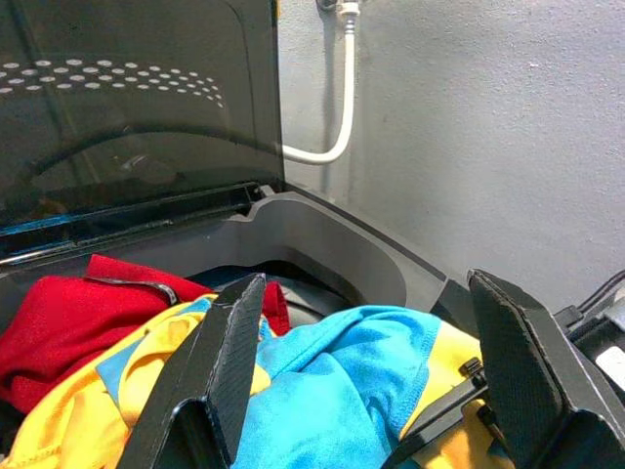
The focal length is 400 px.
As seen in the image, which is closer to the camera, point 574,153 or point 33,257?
point 33,257

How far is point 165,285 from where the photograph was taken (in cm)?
40.3

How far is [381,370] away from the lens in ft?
0.767

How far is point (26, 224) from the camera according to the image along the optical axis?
1.271 ft

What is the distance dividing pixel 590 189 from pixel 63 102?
68.5 cm

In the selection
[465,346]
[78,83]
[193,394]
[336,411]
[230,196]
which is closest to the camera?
[193,394]

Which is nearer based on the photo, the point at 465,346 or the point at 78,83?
the point at 465,346

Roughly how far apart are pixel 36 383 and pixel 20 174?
0.637 ft

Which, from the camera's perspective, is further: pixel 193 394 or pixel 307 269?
pixel 307 269

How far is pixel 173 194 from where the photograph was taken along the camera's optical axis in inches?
18.97

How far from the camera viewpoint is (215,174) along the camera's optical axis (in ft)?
1.672

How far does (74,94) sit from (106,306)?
0.207 metres

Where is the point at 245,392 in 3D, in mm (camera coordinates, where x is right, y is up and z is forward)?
(-17, -38, 92)

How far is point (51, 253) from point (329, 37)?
632 mm

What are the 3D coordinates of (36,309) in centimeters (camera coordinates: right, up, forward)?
(-25.4, -7.1, 35.7)

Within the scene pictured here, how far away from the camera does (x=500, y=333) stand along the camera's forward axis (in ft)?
0.299

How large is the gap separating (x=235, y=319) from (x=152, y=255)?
0.402 metres

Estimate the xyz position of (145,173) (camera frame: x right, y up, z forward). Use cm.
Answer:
(-19.6, 6.7, 45.4)

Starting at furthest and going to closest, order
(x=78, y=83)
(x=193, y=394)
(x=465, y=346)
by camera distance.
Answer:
(x=78, y=83), (x=465, y=346), (x=193, y=394)

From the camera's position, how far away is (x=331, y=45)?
0.786m

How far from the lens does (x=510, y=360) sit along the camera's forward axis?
8.5 centimetres

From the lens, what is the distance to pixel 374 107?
852mm

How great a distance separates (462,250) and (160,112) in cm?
58.6
